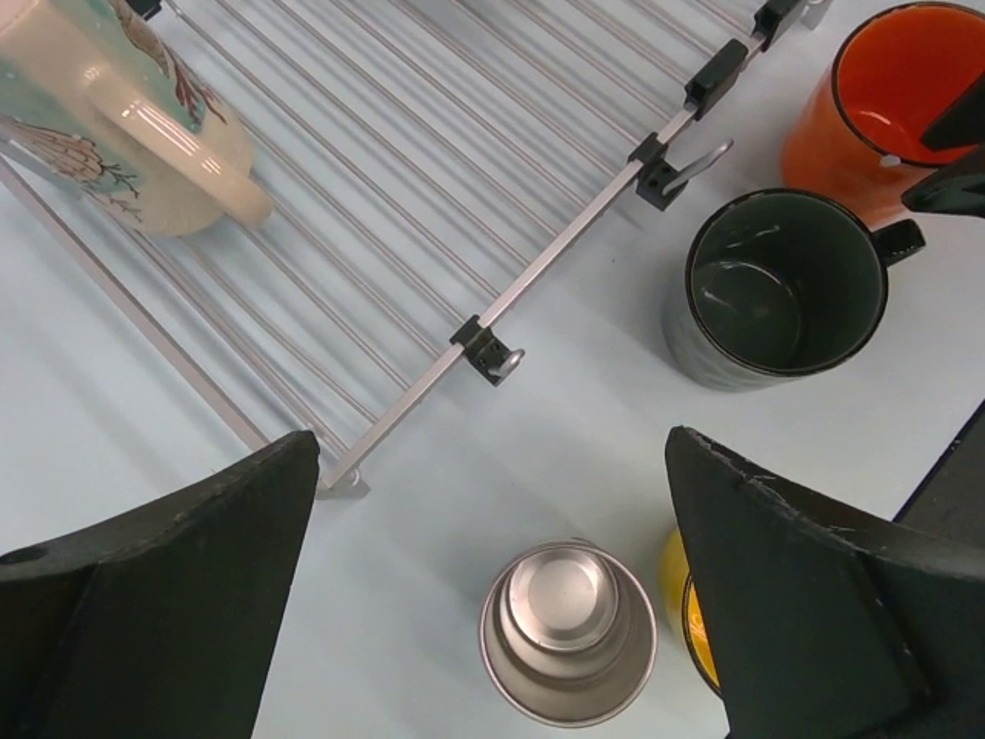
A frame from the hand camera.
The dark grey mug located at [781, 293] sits 26.7 cm from the gripper's fingertips.
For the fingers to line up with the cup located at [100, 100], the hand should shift 16.6 cm left.
